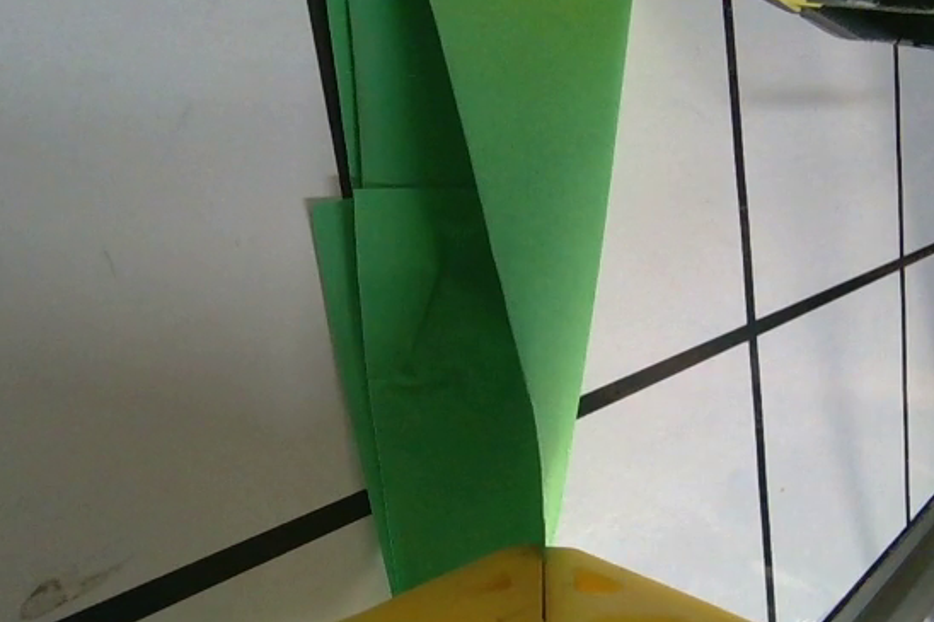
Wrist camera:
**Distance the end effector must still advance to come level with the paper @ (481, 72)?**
4.1 cm

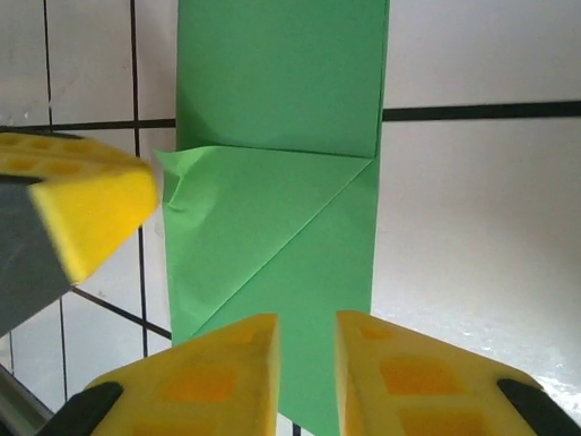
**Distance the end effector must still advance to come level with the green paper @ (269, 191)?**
7.5 cm

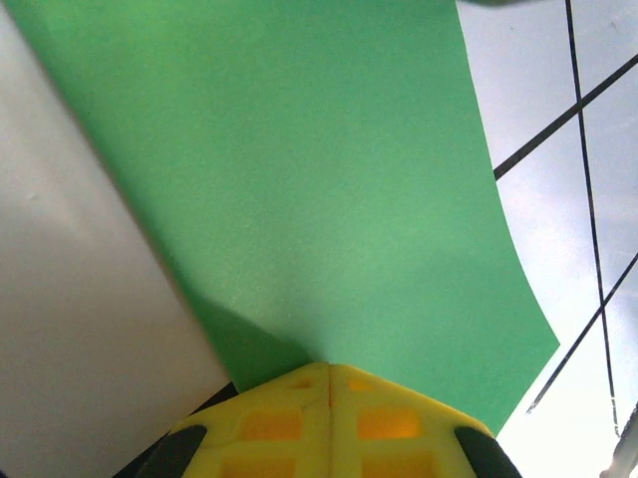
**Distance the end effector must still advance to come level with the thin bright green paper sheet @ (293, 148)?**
1.3 cm

